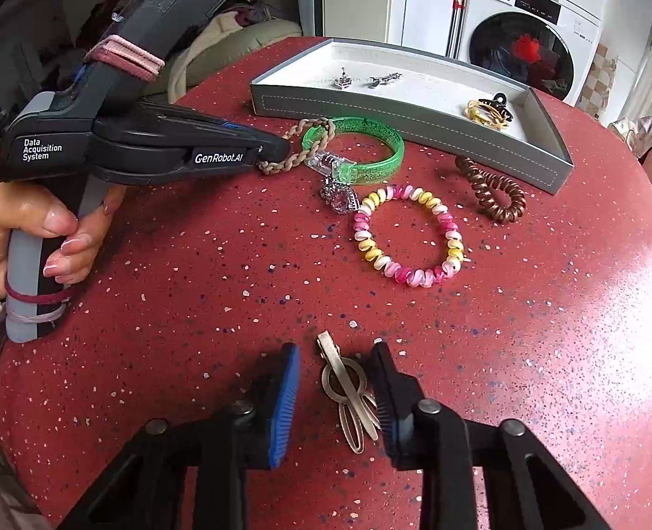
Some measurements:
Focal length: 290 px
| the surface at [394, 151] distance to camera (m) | 0.207 |
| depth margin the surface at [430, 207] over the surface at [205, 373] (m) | 0.046 |
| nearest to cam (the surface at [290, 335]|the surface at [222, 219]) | surface at [290, 335] |
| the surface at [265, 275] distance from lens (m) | 0.152 |
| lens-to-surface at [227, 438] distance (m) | 0.059 |
